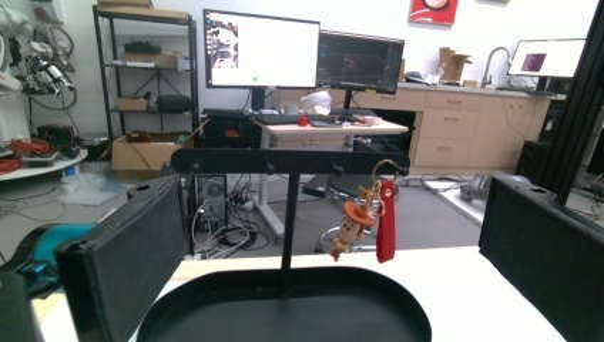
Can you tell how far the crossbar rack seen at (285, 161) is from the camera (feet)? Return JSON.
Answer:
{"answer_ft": 1.0}
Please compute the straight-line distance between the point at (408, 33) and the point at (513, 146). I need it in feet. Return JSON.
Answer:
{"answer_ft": 4.9}
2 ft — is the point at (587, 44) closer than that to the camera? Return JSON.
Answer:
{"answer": false}
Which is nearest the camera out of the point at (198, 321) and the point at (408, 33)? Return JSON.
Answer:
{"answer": "point at (198, 321)"}
